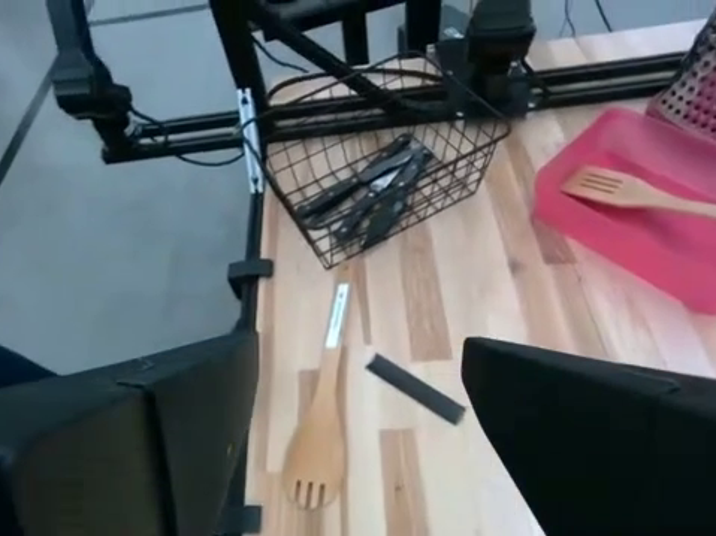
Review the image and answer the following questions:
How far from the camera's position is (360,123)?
789 millimetres

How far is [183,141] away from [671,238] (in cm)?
73.6

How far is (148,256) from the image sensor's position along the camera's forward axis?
6.010ft

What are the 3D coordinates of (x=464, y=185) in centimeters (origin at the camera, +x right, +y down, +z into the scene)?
(15.1, -11.8, 70.7)

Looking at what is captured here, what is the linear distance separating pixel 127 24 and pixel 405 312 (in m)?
3.214

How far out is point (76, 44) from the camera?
64.3cm

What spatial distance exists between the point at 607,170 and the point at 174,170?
185.9 cm

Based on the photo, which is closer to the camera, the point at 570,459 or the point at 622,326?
the point at 570,459

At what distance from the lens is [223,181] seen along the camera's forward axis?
2034mm

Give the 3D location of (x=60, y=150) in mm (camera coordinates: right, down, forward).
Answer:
(-1462, -581, 2271)

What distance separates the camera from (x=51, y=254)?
1874 mm

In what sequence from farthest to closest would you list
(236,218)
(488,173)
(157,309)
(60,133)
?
(60,133), (236,218), (157,309), (488,173)

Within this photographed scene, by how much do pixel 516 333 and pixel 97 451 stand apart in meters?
0.566

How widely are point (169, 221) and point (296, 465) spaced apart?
1644 mm

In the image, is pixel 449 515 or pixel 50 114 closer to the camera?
pixel 449 515

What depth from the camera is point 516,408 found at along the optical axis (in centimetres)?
8.9

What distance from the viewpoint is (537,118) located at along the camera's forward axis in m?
0.778

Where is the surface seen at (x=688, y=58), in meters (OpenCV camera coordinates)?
(0.428, -0.272, 0.658)

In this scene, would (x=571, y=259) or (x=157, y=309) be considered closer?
(x=571, y=259)

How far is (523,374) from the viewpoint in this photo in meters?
0.087

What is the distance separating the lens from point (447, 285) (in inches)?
24.18

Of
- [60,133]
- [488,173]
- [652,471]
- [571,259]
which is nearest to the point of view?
[652,471]

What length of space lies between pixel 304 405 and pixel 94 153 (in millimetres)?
2193
